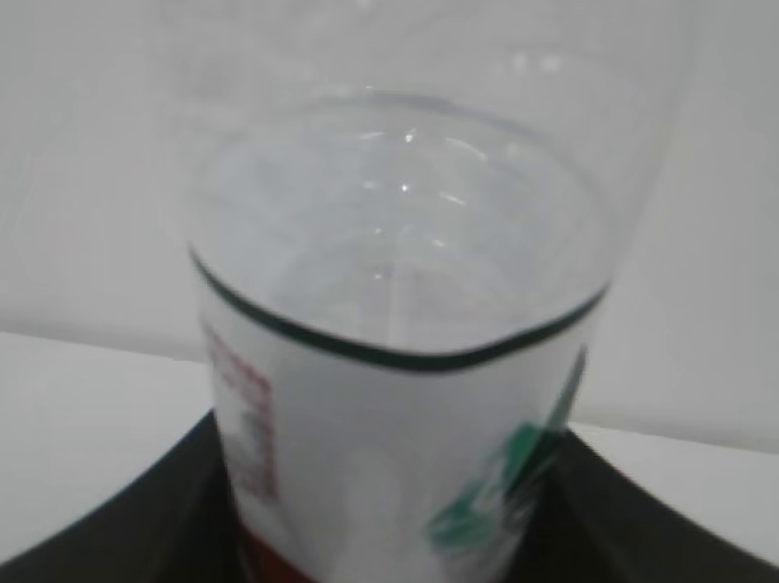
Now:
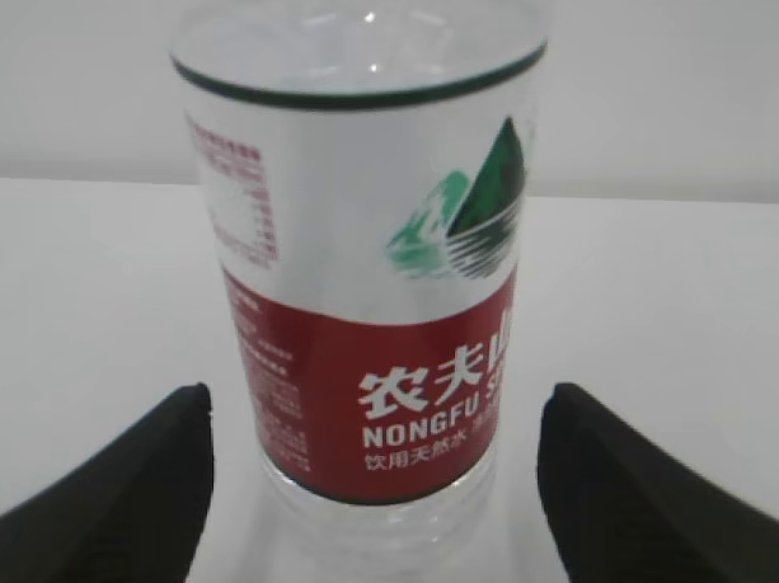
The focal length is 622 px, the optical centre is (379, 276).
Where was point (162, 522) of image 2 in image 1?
on the gripper
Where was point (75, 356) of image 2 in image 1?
hidden
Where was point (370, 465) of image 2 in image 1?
out of view
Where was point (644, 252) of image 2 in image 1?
hidden
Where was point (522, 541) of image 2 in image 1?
out of view
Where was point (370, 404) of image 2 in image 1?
out of view
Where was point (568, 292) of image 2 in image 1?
hidden
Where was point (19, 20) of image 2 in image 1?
[159, 250]
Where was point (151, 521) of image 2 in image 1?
on the gripper
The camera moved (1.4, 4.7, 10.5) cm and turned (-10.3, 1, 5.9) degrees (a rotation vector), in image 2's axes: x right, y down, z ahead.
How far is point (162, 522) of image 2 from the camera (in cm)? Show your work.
Match in image 1: it moves with the camera, so can't triangulate
Depth ≈ 9.4 cm
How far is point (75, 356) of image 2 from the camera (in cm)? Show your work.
Match in image 1: hidden, so can't triangulate
Depth ≈ 23.1 cm
